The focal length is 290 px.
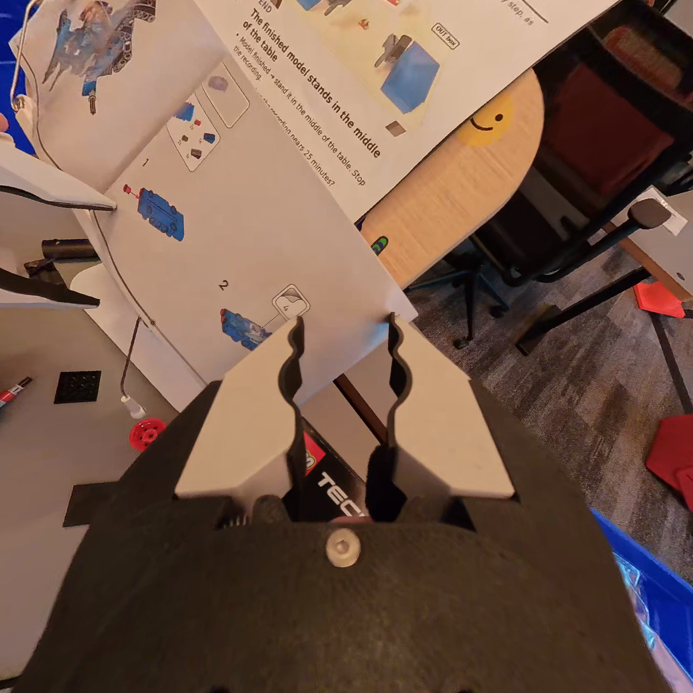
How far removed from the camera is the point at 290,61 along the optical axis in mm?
156

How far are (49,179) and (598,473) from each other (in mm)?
1998

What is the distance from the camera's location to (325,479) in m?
0.15

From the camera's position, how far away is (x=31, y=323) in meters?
0.30

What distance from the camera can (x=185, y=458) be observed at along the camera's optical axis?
68 millimetres

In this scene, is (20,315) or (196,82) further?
(20,315)

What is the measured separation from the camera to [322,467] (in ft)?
0.49

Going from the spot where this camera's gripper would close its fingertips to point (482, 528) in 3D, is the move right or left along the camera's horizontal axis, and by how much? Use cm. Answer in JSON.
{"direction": "right", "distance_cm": 2.6}

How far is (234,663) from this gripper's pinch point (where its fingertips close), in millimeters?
128

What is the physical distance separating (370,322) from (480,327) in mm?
1611

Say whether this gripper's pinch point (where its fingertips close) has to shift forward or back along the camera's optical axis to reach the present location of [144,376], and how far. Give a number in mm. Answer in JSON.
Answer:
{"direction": "forward", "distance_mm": 160}

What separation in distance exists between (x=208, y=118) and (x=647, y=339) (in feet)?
9.83

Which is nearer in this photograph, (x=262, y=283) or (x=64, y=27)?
(x=262, y=283)

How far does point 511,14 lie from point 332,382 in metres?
0.33

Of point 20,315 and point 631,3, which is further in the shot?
point 631,3

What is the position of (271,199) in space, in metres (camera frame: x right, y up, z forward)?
(-0.037, 0.073, 0.144)

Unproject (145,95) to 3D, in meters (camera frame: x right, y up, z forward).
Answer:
(-0.110, 0.138, 0.160)

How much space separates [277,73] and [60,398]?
1.095ft

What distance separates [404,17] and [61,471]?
0.41 m

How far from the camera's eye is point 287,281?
5.83 inches

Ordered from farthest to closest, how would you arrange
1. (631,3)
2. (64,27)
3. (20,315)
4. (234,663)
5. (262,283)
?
1. (631,3)
2. (20,315)
3. (64,27)
4. (262,283)
5. (234,663)

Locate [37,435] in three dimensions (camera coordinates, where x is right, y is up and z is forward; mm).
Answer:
(-280, -81, 264)

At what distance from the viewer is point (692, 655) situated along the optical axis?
0.29 m

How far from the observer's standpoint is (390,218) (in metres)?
0.15

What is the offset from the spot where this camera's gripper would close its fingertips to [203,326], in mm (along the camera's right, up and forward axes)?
(-81, -3, 11)

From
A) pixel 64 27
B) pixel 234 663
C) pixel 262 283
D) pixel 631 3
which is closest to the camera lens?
pixel 234 663

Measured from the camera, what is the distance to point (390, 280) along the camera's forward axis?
0.466 feet
